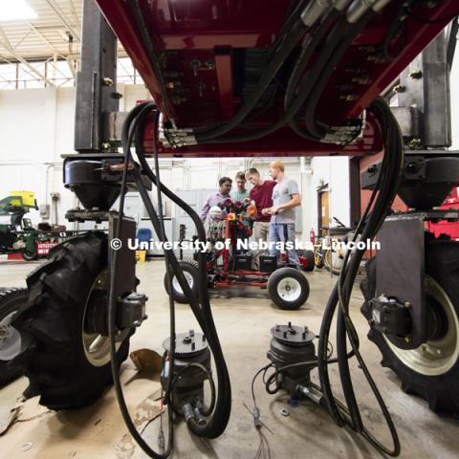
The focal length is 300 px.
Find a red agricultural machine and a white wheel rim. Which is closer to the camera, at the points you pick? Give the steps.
Red agricultural machine: at (245, 264), depth ~ 362.0 cm
White wheel rim: at (96, 338), depth ~ 130.4 cm
Compare the depths: 130.4 < 362.0
Closer to the camera: white wheel rim
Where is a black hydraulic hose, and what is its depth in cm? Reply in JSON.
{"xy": [205, 312], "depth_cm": 98.2}
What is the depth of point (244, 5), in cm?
69.0
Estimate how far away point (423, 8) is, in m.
0.672
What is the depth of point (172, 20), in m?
0.718
